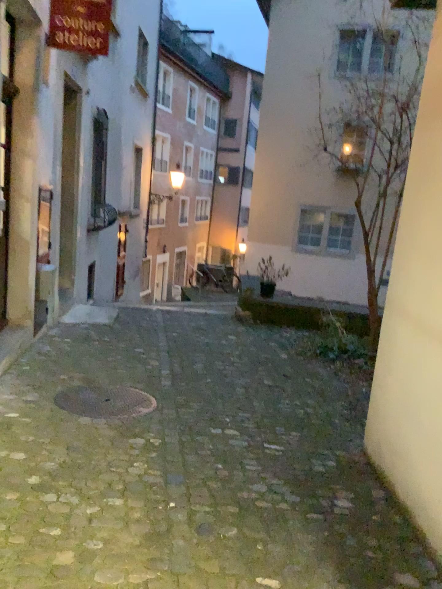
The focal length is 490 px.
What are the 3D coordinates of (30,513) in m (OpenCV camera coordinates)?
(-0.81, 0.96, 2.07)

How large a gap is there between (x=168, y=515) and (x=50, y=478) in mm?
626

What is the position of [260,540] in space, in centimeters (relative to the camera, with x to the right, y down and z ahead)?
(17, 107, 206)

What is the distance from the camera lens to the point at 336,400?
13.5 ft

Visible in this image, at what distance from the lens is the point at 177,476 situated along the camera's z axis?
2559 millimetres

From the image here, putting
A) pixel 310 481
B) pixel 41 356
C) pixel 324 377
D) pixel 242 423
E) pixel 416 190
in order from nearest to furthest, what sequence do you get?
pixel 416 190
pixel 310 481
pixel 242 423
pixel 41 356
pixel 324 377

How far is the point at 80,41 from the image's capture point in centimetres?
374

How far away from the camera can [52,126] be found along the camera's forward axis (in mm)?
4824

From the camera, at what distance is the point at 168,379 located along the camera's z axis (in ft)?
13.8

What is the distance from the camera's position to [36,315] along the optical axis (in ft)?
15.8

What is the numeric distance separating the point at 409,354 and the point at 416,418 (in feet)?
1.05

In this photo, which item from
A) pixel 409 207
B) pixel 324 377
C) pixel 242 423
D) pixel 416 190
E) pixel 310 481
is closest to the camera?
pixel 416 190

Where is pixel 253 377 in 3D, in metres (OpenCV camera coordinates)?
(0.31, 0.84, 4.57)

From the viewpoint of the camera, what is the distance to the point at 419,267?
237 centimetres

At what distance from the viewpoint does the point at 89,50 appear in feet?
12.4

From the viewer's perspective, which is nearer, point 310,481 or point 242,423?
point 310,481

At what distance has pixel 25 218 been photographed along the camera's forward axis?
4441mm

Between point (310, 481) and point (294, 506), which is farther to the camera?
point (310, 481)

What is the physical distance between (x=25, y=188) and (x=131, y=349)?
1.77 meters

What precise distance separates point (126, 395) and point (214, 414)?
0.66 metres

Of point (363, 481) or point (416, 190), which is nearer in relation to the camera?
point (416, 190)

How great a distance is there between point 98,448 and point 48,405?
0.69 m

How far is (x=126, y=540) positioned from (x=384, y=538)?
116 centimetres
